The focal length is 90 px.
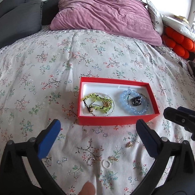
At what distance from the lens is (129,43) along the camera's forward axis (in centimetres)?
37.8

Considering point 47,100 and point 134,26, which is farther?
point 134,26

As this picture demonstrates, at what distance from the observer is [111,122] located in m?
0.182

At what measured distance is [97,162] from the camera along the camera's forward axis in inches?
6.12

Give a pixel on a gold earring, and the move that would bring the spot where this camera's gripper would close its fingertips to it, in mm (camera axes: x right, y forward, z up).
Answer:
(130, 145), offset (74, 49, -78)

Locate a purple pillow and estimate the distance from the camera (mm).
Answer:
[106,18], 413 mm

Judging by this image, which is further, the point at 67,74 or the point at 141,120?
the point at 67,74

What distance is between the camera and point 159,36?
0.495 metres

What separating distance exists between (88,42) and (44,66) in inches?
7.72

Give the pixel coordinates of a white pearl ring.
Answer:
[106, 163]

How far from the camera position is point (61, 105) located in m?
0.208

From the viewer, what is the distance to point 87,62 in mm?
292

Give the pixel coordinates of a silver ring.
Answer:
(90, 161)

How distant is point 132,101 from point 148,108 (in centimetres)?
4.9

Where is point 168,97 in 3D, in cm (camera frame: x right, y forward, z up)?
(26.7, 27.3, -0.5)

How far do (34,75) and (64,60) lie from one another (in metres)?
0.116

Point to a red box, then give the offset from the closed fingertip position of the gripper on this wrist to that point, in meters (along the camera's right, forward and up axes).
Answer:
[113,120], offset (0.031, 0.041, -0.013)

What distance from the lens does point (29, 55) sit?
278 mm

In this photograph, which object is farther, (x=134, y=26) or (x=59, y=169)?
(x=134, y=26)

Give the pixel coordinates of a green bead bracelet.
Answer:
(97,102)

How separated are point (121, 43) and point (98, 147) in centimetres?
41.3

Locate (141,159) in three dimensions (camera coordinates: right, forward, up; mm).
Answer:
(102, 160, -146)

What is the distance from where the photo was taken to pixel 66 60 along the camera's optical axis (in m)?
0.290
